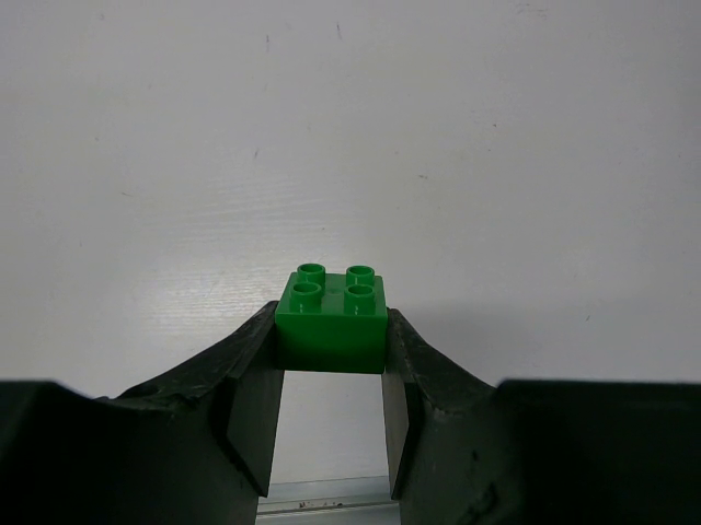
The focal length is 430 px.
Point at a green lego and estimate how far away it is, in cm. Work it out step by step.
Location: (330, 314)
Opposite edges: (275, 315), (387, 320)
Apparent span = sqrt((387 - 275)**2 + (320 - 315)**2) = 112 px
Physical span ~ 3.2 cm
Distance = focal length * physical span / apparent span = 430 * 3.2 / 112 = 12.3 cm
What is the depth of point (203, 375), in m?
0.083
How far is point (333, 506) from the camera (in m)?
0.335
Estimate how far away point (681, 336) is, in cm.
34.5
